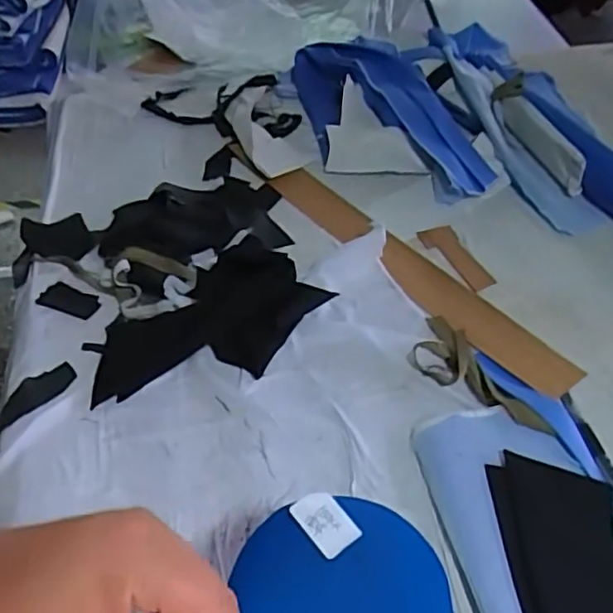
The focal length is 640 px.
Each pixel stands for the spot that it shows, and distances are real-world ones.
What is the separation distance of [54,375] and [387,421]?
0.300m

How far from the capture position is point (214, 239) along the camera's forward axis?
27.01 inches

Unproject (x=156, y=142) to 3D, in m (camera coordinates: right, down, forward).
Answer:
(-0.190, -0.208, 0.819)

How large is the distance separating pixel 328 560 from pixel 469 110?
0.680 m

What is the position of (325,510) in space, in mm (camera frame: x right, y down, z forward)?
(11, 113, 358)

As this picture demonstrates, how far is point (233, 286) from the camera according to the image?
57.2cm

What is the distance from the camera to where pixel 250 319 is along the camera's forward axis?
0.576 meters

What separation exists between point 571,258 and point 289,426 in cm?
35.8

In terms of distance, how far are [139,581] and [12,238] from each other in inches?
81.53

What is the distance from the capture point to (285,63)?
0.952 m

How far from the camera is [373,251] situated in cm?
66.7

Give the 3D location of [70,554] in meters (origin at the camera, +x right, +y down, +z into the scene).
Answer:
(-0.087, 0.091, 0.237)

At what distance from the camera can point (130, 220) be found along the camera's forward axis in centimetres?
69.8

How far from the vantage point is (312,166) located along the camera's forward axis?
0.795m

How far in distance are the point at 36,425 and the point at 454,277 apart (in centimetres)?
42.0

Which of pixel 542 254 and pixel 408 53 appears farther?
pixel 408 53

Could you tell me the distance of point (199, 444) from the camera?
0.534 m

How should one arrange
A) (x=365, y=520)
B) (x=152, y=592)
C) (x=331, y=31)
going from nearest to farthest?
(x=152, y=592) → (x=365, y=520) → (x=331, y=31)

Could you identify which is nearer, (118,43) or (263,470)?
(263,470)

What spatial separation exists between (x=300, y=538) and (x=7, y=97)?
0.875 metres

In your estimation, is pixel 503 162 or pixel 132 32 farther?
pixel 132 32

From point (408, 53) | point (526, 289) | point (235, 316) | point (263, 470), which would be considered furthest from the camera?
point (408, 53)

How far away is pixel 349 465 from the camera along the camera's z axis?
0.513 m
